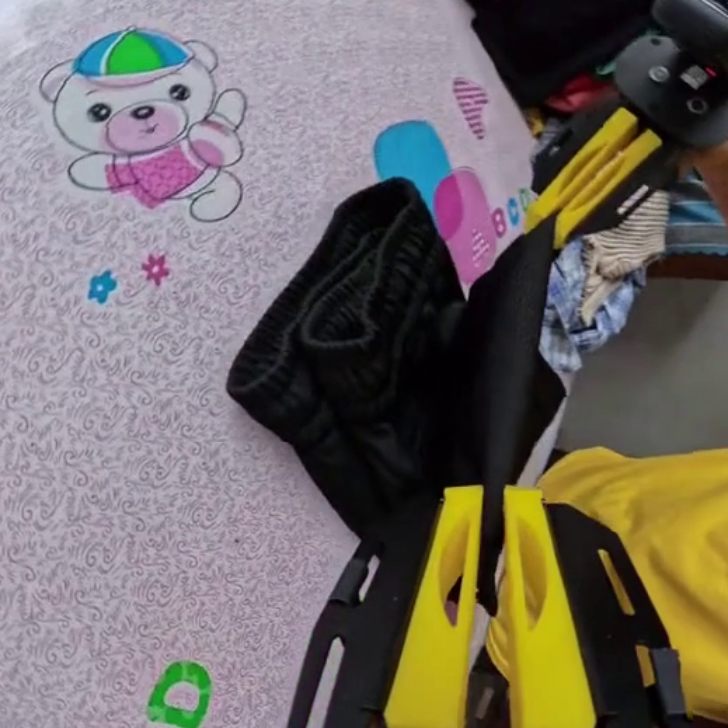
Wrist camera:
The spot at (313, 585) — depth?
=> 273 millimeters
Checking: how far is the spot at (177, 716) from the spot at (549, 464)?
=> 768 millimeters
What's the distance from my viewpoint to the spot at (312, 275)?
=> 263 millimeters
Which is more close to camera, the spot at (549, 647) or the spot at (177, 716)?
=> the spot at (549, 647)
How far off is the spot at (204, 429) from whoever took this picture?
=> 233 millimeters
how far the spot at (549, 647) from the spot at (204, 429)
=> 222 millimeters
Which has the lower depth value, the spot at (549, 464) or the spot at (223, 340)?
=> the spot at (223, 340)
